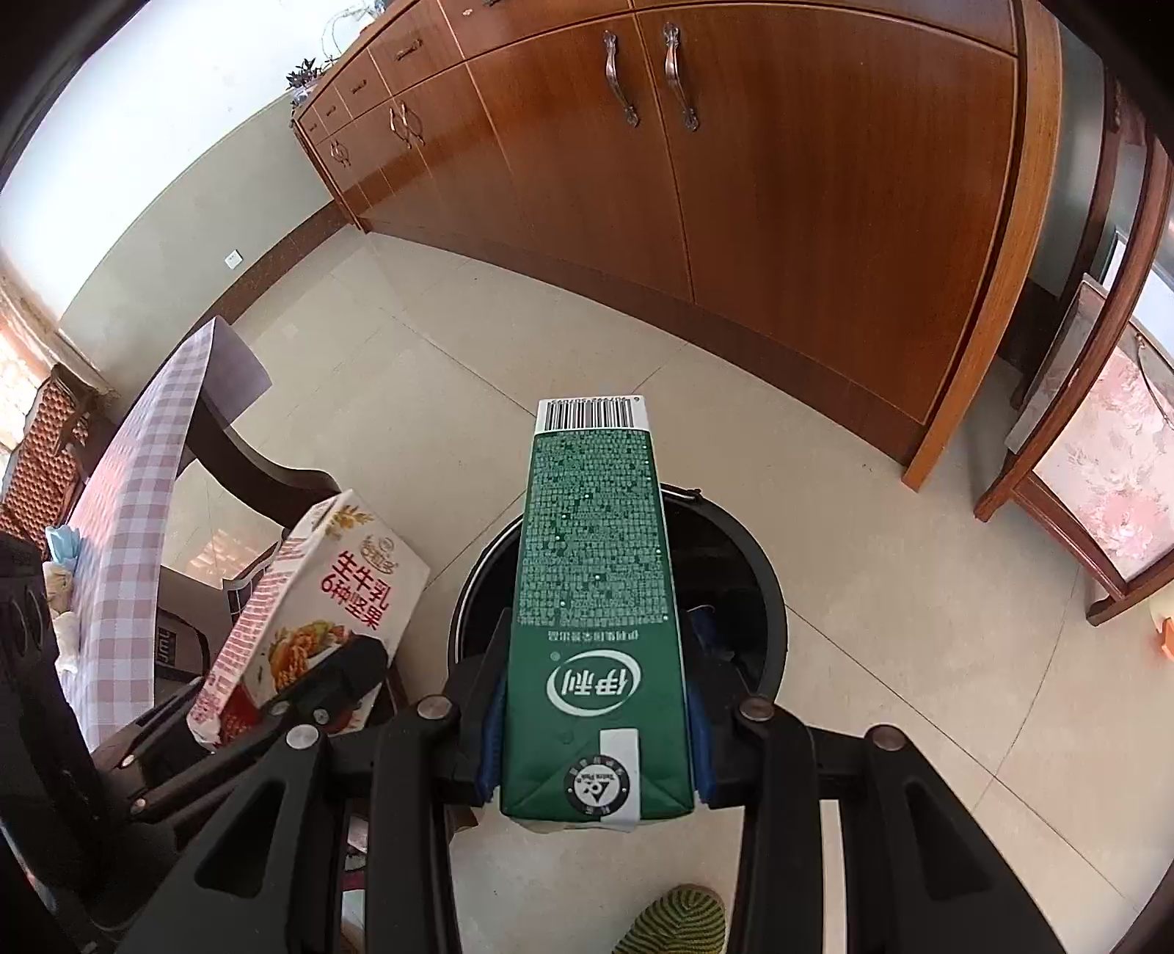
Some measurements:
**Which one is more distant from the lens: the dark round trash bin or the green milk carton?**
The dark round trash bin

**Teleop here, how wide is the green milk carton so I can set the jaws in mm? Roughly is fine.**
36 mm

